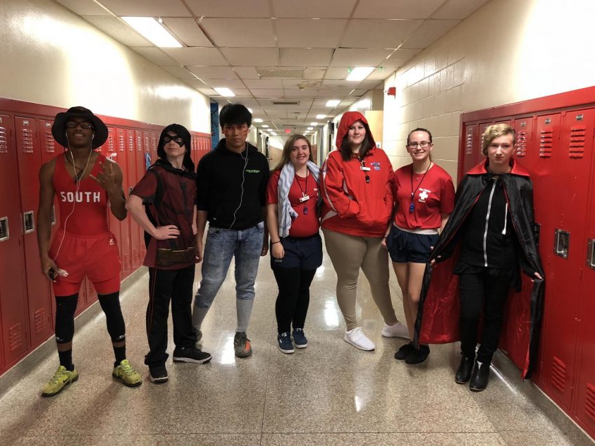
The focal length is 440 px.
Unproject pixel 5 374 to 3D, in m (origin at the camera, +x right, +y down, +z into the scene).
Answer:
(-1.58, 0.82, 2.37)

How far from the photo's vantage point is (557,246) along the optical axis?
2.09 metres

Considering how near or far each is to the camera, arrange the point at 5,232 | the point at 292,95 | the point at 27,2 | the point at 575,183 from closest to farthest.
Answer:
the point at 575,183 < the point at 5,232 < the point at 27,2 < the point at 292,95

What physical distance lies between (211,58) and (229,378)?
4152 millimetres

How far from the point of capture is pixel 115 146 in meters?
4.03

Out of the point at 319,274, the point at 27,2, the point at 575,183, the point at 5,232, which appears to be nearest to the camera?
the point at 575,183

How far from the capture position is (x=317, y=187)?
2.67 m

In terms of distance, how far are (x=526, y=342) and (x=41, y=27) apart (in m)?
3.67

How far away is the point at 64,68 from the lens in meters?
3.38

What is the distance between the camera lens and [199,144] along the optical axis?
8.23 metres

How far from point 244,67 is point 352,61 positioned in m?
1.48

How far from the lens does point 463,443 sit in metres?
1.95

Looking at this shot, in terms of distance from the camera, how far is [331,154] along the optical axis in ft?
8.78

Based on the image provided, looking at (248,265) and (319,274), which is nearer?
(248,265)

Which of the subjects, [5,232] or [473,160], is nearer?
[5,232]

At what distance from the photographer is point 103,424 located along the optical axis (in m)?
2.09

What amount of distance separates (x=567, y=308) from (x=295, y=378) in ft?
4.81

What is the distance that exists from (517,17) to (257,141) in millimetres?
17747

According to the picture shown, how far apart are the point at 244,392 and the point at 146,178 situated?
1263mm

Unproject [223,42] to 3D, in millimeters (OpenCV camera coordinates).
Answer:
(-771, -1891, 4604)

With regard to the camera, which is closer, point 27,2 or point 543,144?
point 543,144

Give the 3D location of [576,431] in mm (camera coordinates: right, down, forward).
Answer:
(1256, 940, 1936)

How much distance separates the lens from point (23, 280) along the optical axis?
2.56 m
